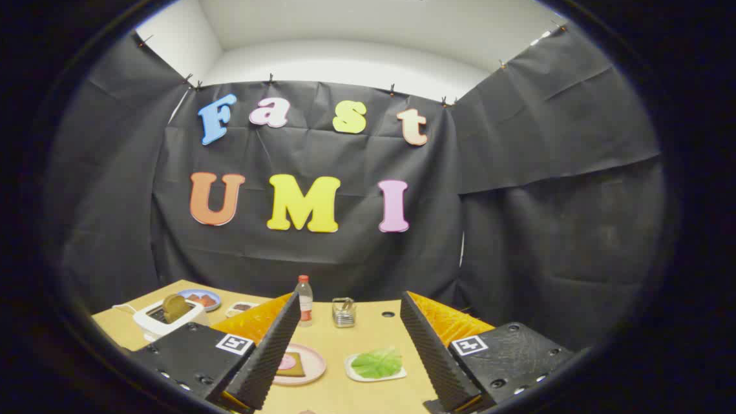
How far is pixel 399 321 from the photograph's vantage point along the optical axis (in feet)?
2.140

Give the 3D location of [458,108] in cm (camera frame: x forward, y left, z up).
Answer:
(111.7, -59.9, 73.4)

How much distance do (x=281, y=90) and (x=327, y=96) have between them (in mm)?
291

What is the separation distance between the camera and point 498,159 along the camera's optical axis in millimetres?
858

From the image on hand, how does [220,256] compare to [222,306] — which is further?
[220,256]

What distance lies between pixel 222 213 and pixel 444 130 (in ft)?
4.514

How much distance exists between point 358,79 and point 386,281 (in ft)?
4.638

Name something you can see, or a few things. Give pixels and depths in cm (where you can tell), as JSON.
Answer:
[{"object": "pink plate", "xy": [313, 367]}, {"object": "small white tray", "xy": [353, 372]}, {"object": "wooden table", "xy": [366, 398]}, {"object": "blue plate", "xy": [216, 305], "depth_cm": 51.4}, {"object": "small dish", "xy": [241, 307]}, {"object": "metal holder", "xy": [344, 312], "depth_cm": 62.6}]

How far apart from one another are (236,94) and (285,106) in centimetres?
37.9

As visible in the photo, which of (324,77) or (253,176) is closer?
(253,176)

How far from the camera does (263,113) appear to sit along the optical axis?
0.930 metres

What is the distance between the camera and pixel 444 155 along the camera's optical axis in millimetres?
1133

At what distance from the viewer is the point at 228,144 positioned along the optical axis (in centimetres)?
88.7

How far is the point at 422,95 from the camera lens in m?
1.167

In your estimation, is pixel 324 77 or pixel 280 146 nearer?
pixel 280 146

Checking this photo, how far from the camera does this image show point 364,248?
1035 millimetres

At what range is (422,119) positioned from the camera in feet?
3.727

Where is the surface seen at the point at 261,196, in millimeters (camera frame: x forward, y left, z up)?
(937, 528, 61)
